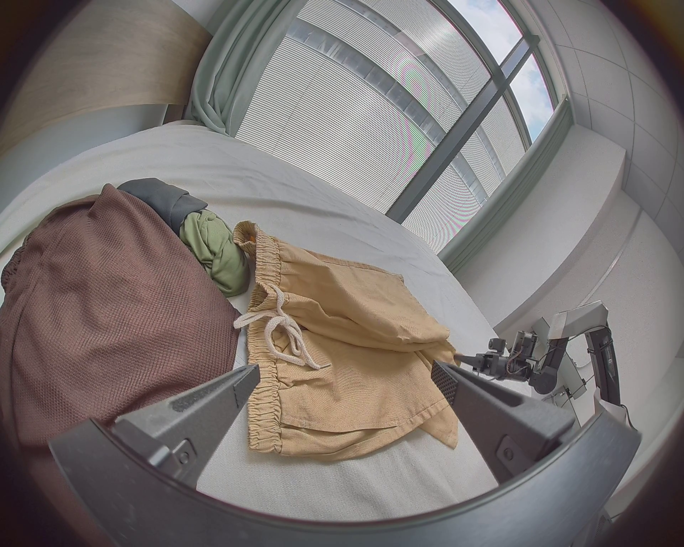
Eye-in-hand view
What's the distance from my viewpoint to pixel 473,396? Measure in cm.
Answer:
5.4 cm.
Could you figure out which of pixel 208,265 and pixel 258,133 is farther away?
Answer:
Pixel 258,133.
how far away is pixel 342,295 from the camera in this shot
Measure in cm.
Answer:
23.1 cm.
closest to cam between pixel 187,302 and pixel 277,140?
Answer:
Pixel 187,302.
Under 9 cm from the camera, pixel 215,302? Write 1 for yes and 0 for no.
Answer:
0
